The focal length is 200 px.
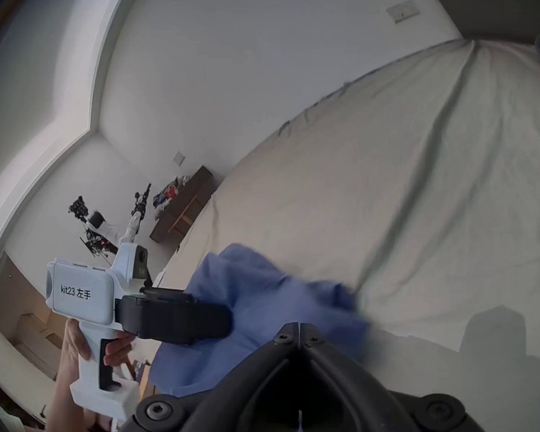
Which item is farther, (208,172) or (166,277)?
(208,172)

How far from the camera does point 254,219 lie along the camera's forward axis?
504 mm

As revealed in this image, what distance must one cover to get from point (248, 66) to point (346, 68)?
2.060ft

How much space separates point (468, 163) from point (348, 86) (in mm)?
1077

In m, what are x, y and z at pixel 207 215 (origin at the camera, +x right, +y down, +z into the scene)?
(-0.337, -0.007, 1.085)

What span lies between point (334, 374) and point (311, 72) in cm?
140.1

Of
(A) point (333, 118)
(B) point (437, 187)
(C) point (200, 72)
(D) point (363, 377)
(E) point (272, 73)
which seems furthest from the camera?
(C) point (200, 72)

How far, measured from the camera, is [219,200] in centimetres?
113.8

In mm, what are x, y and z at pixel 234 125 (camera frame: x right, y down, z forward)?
(-293, -720, 1539)

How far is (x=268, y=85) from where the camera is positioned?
4.008 ft

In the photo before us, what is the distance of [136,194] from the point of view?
161.6 cm

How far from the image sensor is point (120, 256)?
0.18 m

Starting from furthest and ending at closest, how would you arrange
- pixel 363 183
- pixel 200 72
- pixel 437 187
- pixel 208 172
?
pixel 208 172 → pixel 200 72 → pixel 363 183 → pixel 437 187

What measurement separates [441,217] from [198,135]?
1917mm

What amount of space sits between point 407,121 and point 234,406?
0.44m

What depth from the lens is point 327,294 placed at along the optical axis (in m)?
0.16

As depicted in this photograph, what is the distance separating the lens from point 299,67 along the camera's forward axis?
1064 millimetres

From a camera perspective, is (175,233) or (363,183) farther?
(175,233)

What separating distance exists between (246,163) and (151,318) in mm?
1255

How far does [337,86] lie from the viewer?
1.06 m

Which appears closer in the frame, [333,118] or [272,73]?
[333,118]

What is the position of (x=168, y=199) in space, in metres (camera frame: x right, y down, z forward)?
(-0.948, -0.174, 1.784)

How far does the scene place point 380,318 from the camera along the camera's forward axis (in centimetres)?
13.7
